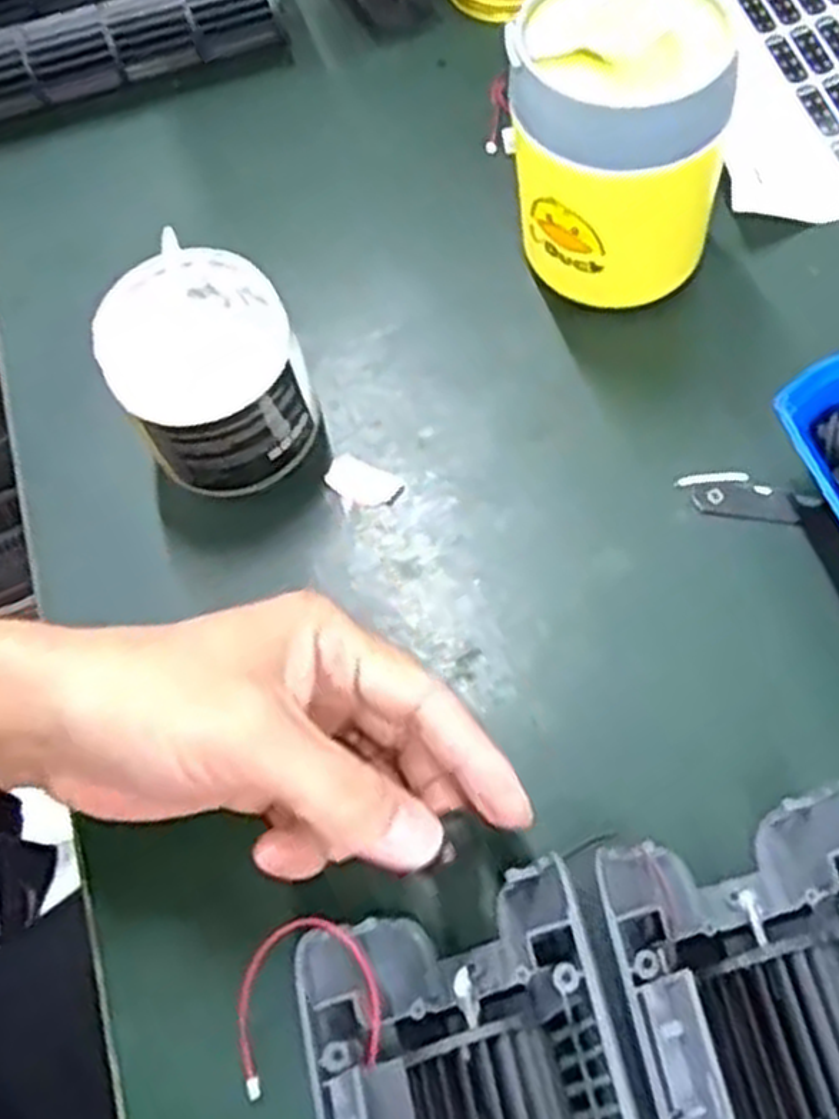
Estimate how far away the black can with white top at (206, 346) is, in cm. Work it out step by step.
Edge pixels: (140, 263), (283, 481)
True span ~ 10.9 cm
Span in pixels = sqrt((283 - 140)**2 + (481 - 263)**2) = 261 px
Focal length ~ 1070 px
Depth = focal length * true span / span in pixels = 1070 * 10.9 / 261 = 44.7 cm
